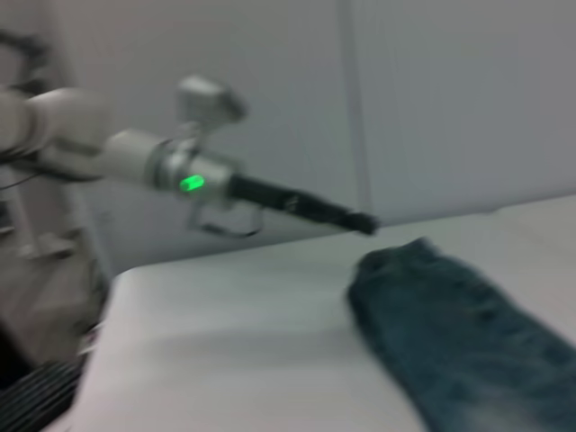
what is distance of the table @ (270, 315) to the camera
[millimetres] ~605 millimetres.
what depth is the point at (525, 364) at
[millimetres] ~458 millimetres.
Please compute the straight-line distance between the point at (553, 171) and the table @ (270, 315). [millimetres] ~498 millimetres.
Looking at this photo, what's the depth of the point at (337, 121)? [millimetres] ~766 millimetres.
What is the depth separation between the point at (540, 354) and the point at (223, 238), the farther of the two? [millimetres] ~361 millimetres.
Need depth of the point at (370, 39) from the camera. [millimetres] ~723 millimetres.
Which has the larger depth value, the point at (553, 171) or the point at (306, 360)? The point at (553, 171).
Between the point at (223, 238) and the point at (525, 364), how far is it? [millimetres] ~484 millimetres.
